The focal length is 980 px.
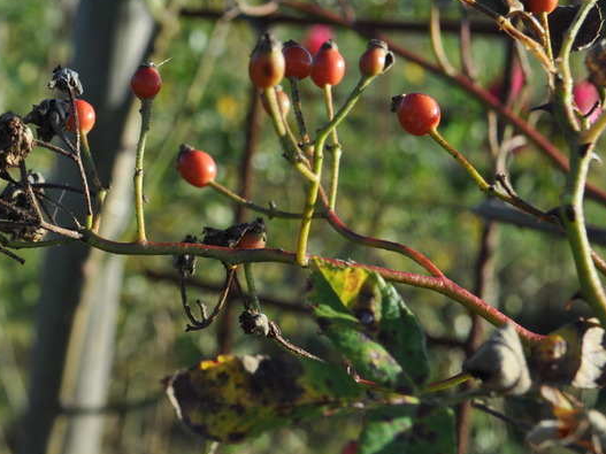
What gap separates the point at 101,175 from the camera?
3.92 feet

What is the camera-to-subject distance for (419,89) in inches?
112

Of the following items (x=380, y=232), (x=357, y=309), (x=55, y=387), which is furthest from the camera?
(x=380, y=232)

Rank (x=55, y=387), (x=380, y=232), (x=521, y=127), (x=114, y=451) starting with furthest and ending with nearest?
(x=114, y=451) > (x=380, y=232) > (x=55, y=387) > (x=521, y=127)

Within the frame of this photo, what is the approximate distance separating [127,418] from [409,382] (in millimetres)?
2875

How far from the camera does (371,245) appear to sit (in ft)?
1.57

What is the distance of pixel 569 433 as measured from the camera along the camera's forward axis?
356 millimetres

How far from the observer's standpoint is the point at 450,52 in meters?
3.11

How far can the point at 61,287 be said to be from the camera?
47.8 inches

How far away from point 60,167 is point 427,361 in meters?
0.93

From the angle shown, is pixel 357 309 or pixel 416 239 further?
pixel 416 239

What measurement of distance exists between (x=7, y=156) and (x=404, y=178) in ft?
5.94

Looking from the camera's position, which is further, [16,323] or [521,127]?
[16,323]

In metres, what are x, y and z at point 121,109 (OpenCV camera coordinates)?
(-0.22, -0.14, 1.19)

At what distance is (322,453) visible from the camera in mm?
2542

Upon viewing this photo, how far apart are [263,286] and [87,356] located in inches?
41.0

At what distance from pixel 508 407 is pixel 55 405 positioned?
136 cm

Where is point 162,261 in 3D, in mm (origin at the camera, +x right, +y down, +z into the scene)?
(-359, 88, 2502)

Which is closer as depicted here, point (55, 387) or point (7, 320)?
point (55, 387)

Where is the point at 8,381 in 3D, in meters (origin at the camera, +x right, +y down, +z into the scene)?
(-0.94, 0.49, 3.09)

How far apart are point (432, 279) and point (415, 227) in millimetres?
2037

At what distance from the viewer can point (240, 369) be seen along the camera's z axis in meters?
0.39

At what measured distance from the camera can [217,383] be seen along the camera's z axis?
40 centimetres
